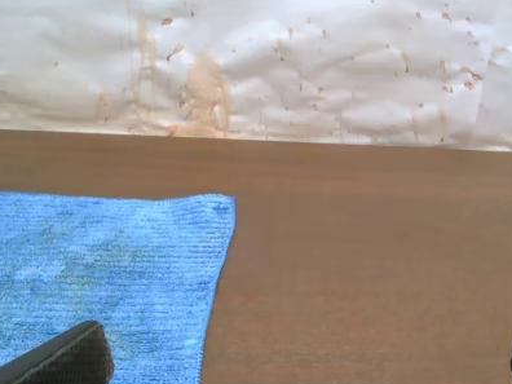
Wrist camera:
To be level with the cloth located at (23,263), the gripper must still advance 21 cm.
The cloth located at (23,263) is positioned to the gripper's left.
